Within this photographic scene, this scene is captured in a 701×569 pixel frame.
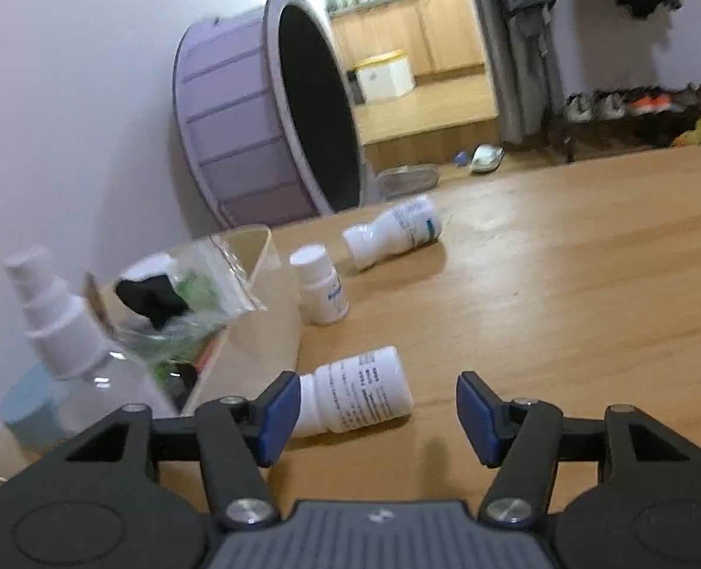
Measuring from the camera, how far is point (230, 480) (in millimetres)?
73

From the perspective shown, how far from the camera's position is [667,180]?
311mm

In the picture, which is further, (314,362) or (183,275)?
(314,362)

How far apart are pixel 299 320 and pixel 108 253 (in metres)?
0.785

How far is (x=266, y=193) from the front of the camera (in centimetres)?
105.3

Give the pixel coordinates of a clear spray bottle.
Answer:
[69,342]

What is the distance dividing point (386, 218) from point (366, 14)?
3.336m

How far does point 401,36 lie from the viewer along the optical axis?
3.014 meters

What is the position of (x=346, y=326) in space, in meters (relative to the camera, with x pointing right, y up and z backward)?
(-0.003, -0.027, -0.284)

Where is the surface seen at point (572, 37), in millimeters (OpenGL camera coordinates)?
(951, 1079, -1535)

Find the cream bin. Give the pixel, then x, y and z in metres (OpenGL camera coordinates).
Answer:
(272, 303), at (-0.042, -0.010, -0.237)

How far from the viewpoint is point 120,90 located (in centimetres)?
93.4

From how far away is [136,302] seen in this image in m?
0.201

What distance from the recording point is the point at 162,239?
1.067m

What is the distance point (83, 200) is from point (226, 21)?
0.633 m

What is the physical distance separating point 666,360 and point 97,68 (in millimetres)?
1168

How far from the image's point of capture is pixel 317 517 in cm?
6.1

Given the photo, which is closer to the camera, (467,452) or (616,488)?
(616,488)

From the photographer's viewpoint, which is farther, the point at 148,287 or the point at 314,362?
the point at 314,362

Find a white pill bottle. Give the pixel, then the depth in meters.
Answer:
(355, 393), 0.193 meters

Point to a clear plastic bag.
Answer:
(195, 288)

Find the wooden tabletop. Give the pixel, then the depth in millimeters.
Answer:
(623,306), 214 millimeters
